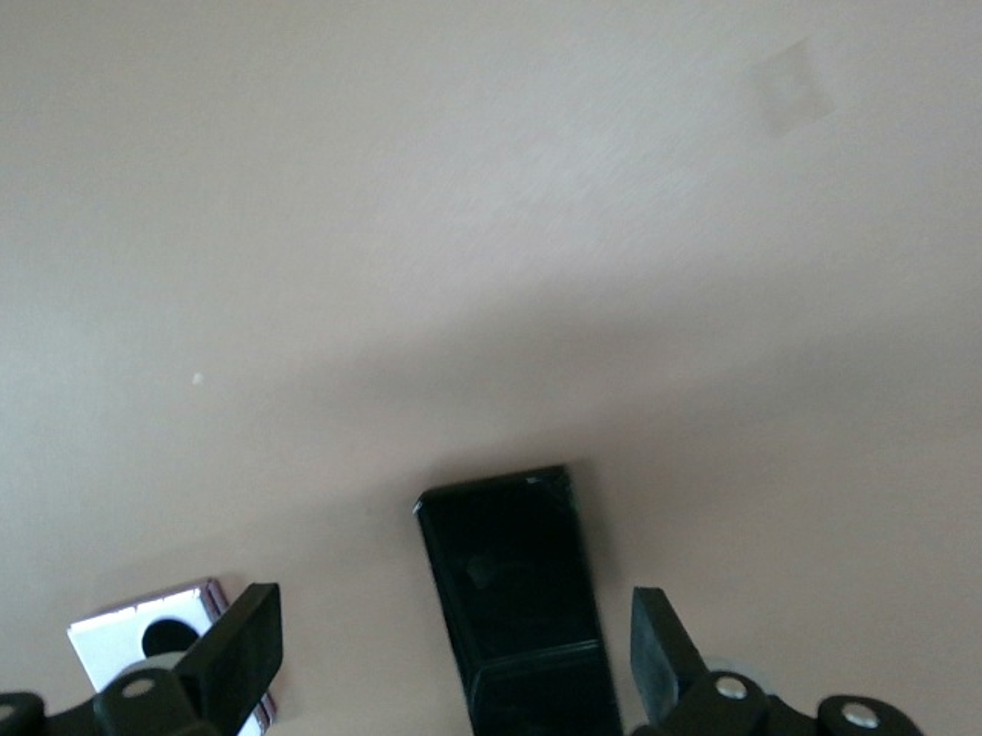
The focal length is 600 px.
Question: How far is the pale lilac-white phone @ (144, 643) from the tool's pointing line, up or down, in the wrist camera image?
Answer: Down: 80 millimeters

Question: left or right of the jaws: the long black slab phone @ (513, 591)
Answer: Right

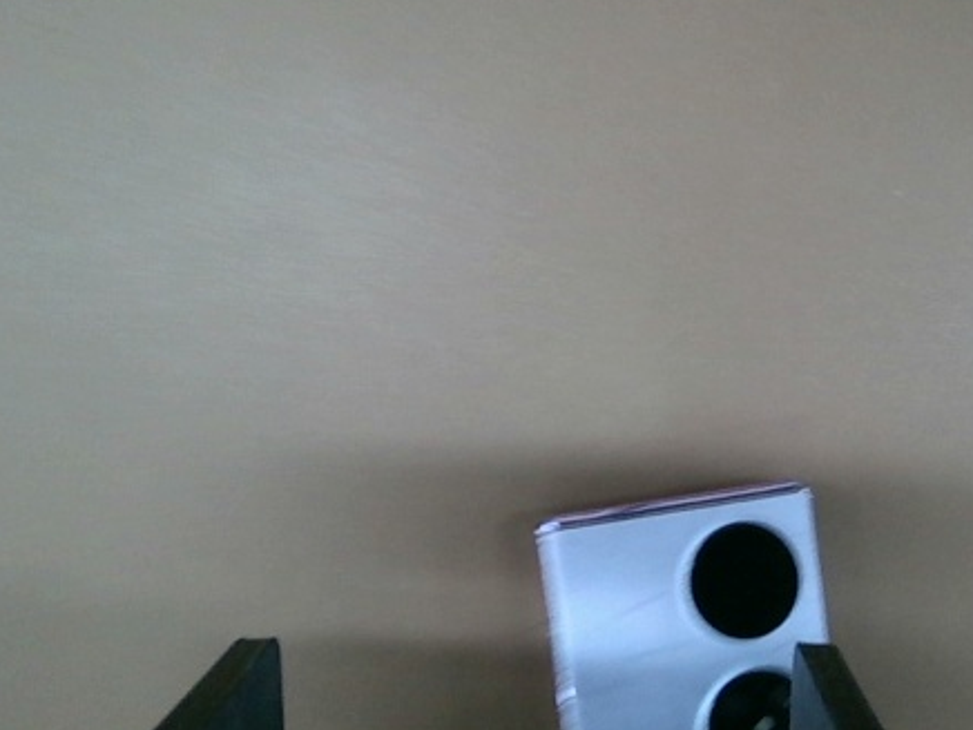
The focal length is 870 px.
Question: left or right of the jaws: the lilac-white phone @ (681, 655)
Answer: Right

